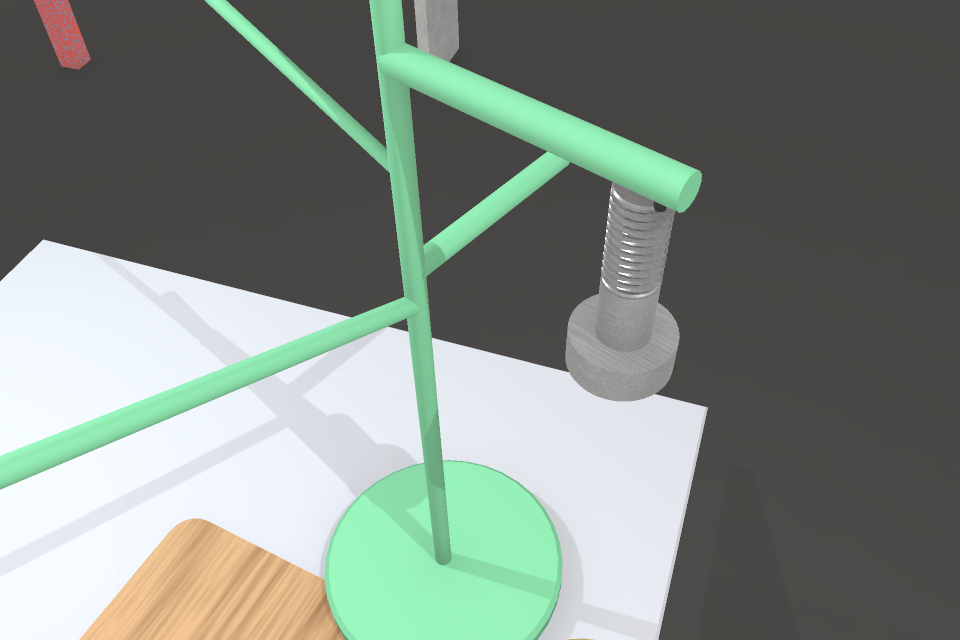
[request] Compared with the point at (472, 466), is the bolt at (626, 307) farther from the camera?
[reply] No
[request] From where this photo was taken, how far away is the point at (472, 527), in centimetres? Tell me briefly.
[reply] Close to 55.8cm.
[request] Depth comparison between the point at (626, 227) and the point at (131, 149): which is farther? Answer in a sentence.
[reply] The point at (131, 149), it's more distant.
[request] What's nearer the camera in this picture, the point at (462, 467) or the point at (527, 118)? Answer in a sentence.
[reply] The closer one is the point at (527, 118).
